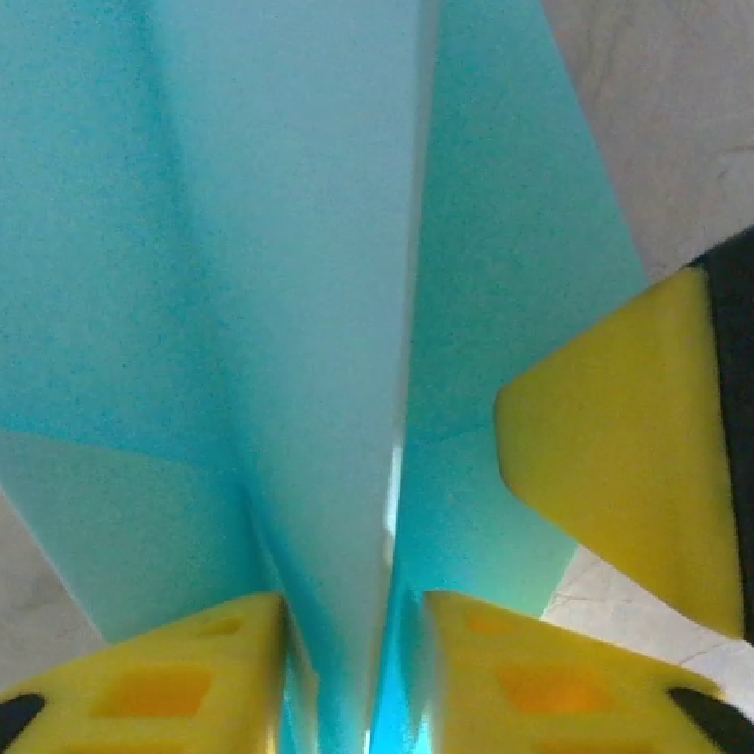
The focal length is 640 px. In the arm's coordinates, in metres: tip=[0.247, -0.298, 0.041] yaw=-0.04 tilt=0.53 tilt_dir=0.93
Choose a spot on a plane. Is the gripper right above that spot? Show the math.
Plane: pixel (242, 238)
Going straight down, the gripper lands at: (352, 627)
Gap right in the picture ≈ -0.013 m
Gap up in the picture ≈ 0.058 m
Picture right, in the arm's axes = (cos(yaw), sin(yaw)) = (cos(-0.04), sin(-0.04)) = (0.999, -0.040)
Picture up, in the arm's axes = (-sin(yaw), cos(yaw)) = (0.040, 0.999)
Move = gap right × picture right + gap up × picture up = -0.013 × (0.999, -0.040) + 0.058 × (0.040, 0.999) = (-0.011, 0.058) m
Goal = tip + move = (0.247, -0.298) + (-0.011, 0.058) = (0.236, -0.240) m
Length of the move = √((-0.011)² + 0.058²) = 0.059 m
Lined up (within 0.02 m)? 0.059 ≥ 0.02, so no
